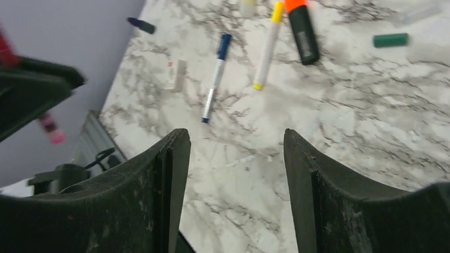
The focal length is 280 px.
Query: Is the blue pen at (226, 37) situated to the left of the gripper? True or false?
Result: true
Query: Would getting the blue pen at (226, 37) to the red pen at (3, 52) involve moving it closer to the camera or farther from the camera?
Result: closer
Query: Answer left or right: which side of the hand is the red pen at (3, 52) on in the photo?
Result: left
